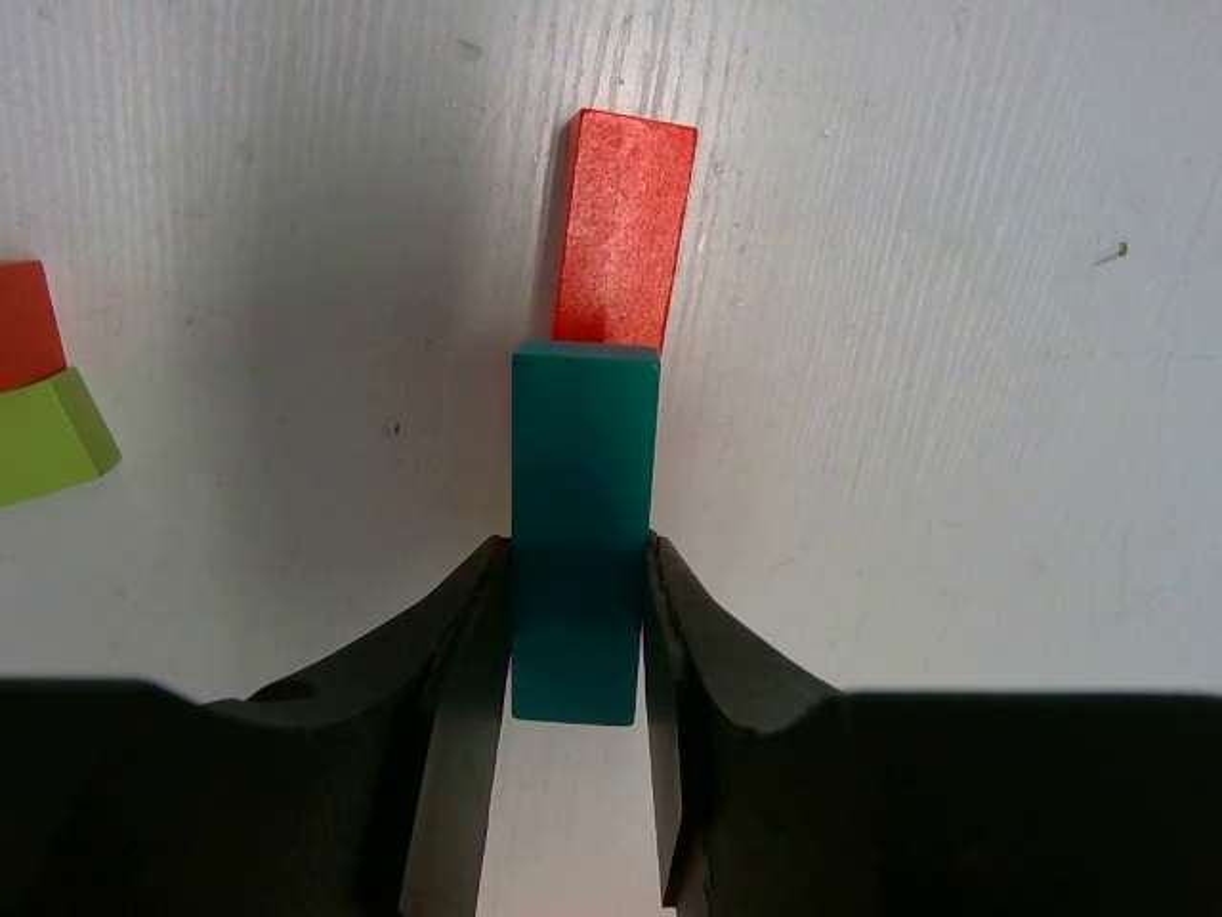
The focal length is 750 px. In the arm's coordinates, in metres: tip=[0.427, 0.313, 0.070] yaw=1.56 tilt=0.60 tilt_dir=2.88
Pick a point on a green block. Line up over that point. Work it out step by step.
Green block: at (58, 444)
Going straight down, the gripper lands at: (579, 553)
Gap right in the picture ≈ -0.114 m
Gap up in the picture ≈ 0.014 m
Picture right, in the arm's axes = (cos(yaw), sin(yaw)) = (cos(1.56), sin(1.56)) = (0.011, 1.000)
Picture up, in the arm's axes = (-sin(yaw), cos(yaw)) = (-1.000, 0.011)
Move = gap right × picture right + gap up × picture up = -0.114 × (0.011, 1.000) + 0.014 × (-1.000, 0.011) = (-0.015, -0.114) m
Target = tip + move = (0.427, 0.313) + (-0.015, -0.114) = (0.412, 0.199) m
Distance to move = √((-0.015)² + (-0.114)²) = 0.115 m
Already lined up (within 0.02 m)? 0.115 ≥ 0.02, so no
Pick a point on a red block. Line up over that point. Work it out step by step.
Red block: at (631, 186)
Going straight down, the gripper lands at: (579, 553)
Gap right in the picture ≈ 0.014 m
Gap up in the picture ≈ 0.070 m
Picture right, in the arm's axes = (cos(yaw), sin(yaw)) = (cos(1.56), sin(1.56)) = (0.011, 1.000)
Picture up, in the arm's axes = (-sin(yaw), cos(yaw)) = (-1.000, 0.011)
Move = gap right × picture right + gap up × picture up = 0.014 × (0.011, 1.000) + 0.070 × (-1.000, 0.011) = (-0.070, 0.015) m
Target = tip + move = (0.427, 0.313) + (-0.070, 0.015) = (0.357, 0.328) m
Distance to move = √((-0.070)² + 0.015²) = 0.072 m
Already lined up (within 0.02 m)? 0.072 ≥ 0.02, so no
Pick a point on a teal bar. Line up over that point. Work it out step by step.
Teal bar: at (583, 396)
Going straight down, the gripper lands at: (579, 553)
Gap right in the picture ≈ 0.000 m
Gap up in the picture ≈ 0.034 m
Picture right, in the arm's axes = (cos(yaw), sin(yaw)) = (cos(1.56), sin(1.56)) = (0.011, 1.000)
Picture up, in the arm's axes = (-sin(yaw), cos(yaw)) = (-1.000, 0.011)
Move = gap right × picture right + gap up × picture up = 0.000 × (0.011, 1.000) + 0.034 × (-1.000, 0.011) = (-0.034, 0.000) m
Target = tip + move = (0.427, 0.313) + (-0.034, 0.000) = (0.393, 0.313) m
Distance to move = √((-0.034)² + 0.000²) = 0.034 m
Already lined up (within 0.02 m)? 0.034 ≥ 0.02, so no
